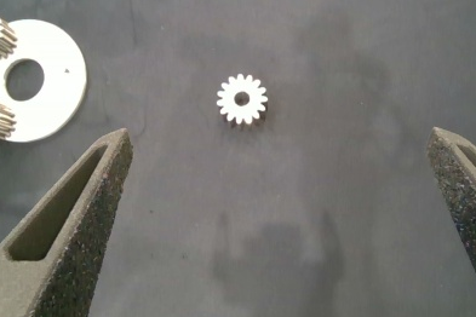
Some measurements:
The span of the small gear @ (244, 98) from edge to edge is 47 mm.
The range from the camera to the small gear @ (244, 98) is 408 mm.
